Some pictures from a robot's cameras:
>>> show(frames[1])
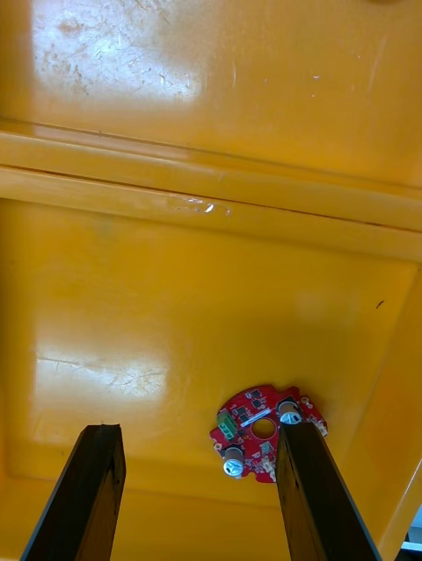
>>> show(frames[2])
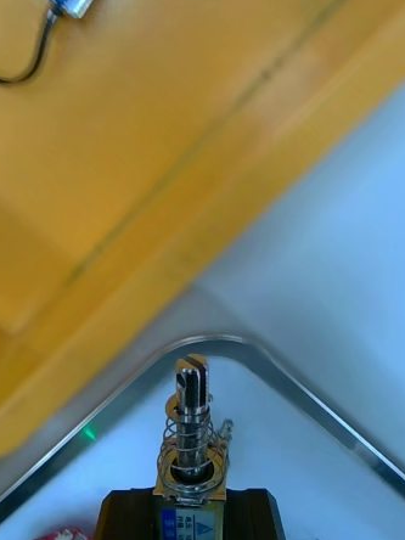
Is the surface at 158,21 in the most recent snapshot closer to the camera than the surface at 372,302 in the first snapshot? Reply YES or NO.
YES.
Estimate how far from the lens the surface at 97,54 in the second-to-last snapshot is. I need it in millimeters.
204
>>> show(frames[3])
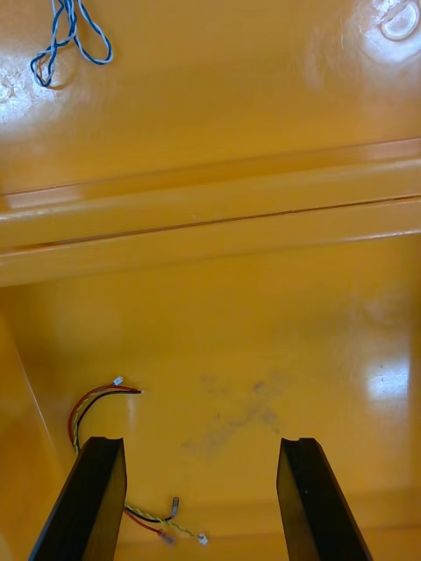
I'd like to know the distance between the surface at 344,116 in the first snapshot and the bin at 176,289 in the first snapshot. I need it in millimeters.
158
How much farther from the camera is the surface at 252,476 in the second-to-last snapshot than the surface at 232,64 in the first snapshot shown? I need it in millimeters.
79
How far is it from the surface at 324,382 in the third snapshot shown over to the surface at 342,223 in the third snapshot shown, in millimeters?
142
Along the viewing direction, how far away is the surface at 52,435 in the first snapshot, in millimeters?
300
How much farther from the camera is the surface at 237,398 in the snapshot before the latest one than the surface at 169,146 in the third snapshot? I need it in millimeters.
72
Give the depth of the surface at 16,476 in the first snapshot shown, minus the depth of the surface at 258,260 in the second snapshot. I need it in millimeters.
82
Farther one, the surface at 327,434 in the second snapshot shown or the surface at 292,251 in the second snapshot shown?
surface at 327,434 in the second snapshot shown
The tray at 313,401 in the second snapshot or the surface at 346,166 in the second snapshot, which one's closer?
surface at 346,166 in the second snapshot
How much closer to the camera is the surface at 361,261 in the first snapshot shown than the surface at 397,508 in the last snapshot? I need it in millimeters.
40
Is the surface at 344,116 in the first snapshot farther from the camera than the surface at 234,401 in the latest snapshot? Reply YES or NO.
NO.
